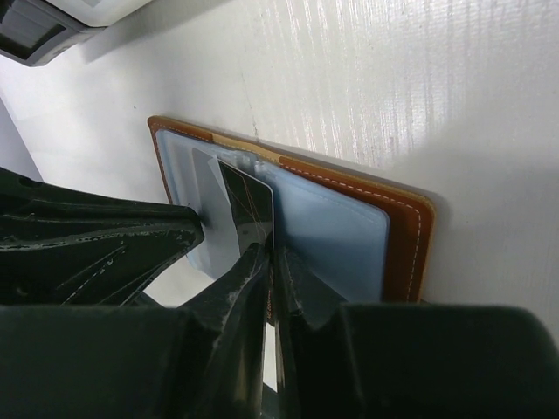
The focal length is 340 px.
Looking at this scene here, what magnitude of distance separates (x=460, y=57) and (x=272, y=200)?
81 mm

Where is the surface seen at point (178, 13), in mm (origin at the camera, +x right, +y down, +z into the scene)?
(-41, -80, 141)

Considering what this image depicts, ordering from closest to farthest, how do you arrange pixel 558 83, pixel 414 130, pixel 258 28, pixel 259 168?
1. pixel 558 83
2. pixel 414 130
3. pixel 258 28
4. pixel 259 168

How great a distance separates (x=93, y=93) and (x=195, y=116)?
128 mm

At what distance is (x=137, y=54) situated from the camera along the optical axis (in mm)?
178

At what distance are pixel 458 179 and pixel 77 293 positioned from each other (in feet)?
0.561

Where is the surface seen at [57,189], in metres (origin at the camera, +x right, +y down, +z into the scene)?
(-0.107, -0.008, 0.165)

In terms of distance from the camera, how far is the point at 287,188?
0.132 m

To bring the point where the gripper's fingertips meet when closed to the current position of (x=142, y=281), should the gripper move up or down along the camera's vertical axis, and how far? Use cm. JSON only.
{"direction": "down", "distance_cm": 2.1}

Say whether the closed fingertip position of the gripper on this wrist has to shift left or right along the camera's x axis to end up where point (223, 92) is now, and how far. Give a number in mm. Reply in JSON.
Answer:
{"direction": "left", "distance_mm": 20}

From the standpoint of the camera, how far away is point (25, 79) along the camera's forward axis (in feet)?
1.193

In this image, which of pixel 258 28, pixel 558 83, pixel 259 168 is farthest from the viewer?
pixel 259 168

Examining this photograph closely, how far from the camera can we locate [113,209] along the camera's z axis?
167 millimetres

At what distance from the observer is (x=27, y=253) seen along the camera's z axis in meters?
0.147

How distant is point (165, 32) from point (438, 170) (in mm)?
131

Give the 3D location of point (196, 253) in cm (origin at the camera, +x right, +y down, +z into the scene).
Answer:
(-5.2, 3.0, 22.2)

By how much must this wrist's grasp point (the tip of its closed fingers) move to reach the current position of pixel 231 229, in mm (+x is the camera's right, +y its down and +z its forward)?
(-20, -7, 23)

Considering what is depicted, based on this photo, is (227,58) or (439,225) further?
(227,58)

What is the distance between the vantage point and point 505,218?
8.6 centimetres

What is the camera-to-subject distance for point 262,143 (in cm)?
14.0

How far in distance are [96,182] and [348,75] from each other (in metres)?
0.317

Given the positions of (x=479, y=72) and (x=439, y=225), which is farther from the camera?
(x=439, y=225)

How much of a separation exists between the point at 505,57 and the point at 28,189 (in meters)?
0.187

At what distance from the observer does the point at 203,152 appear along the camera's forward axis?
16.3cm

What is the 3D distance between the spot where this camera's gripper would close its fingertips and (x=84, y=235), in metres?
0.085

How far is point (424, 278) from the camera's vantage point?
0.364 ft

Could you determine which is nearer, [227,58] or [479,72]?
[479,72]
